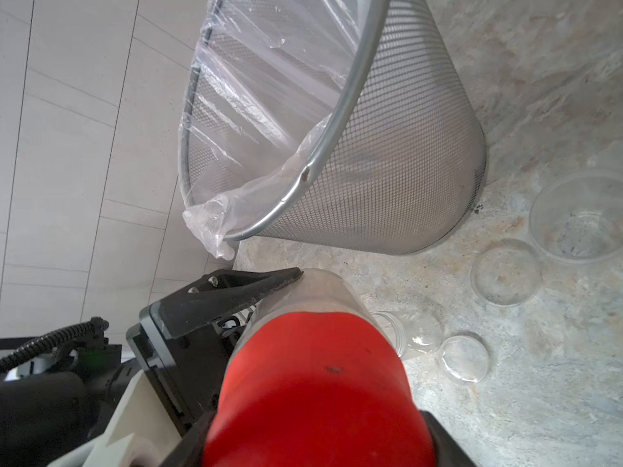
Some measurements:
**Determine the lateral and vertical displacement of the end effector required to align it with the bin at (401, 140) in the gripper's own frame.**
6.4 centimetres right / 7.1 centimetres up.

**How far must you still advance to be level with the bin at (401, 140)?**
Approx. 16.2 centimetres.

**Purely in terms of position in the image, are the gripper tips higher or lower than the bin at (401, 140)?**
Lower.

